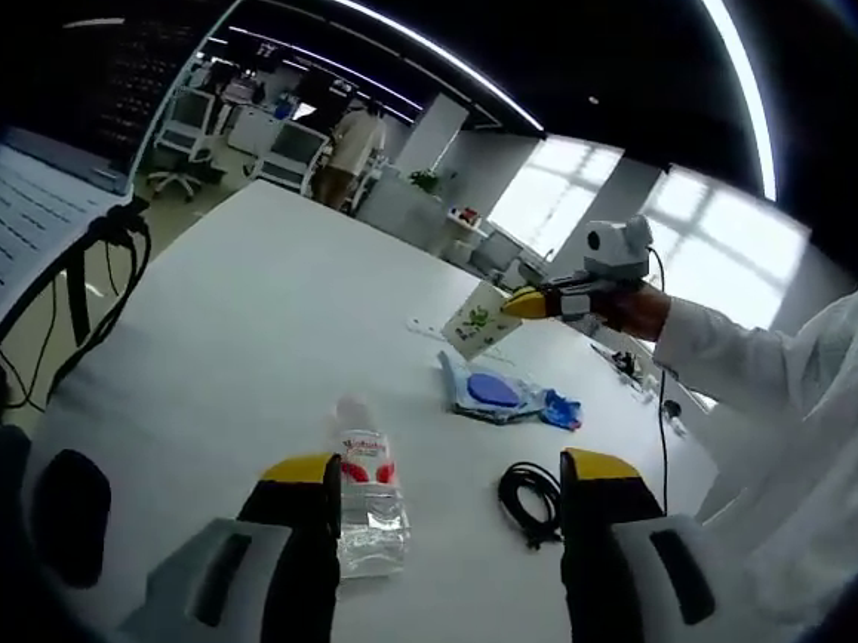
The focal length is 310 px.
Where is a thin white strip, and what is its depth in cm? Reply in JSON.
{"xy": [473, 73], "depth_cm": 320.6}
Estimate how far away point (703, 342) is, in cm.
28.7
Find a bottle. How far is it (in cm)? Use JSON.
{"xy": [374, 537], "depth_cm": 18.0}
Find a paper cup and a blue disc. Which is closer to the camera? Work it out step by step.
Paper cup: at (476, 328), depth ≈ 36.3 cm
Blue disc: at (489, 388), depth ≈ 51.5 cm
Compare the depths: 36.3 < 51.5
Answer: paper cup
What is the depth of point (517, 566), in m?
0.247
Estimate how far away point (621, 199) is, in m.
2.854
